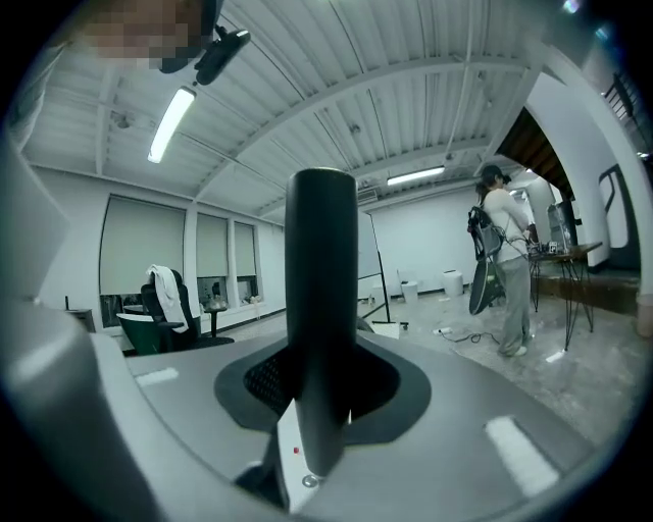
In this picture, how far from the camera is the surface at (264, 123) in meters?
1.56 metres.
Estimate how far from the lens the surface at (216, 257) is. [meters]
3.09 metres.
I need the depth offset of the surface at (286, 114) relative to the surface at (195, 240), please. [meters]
-1.15 metres.
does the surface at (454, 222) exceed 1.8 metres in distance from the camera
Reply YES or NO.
YES.
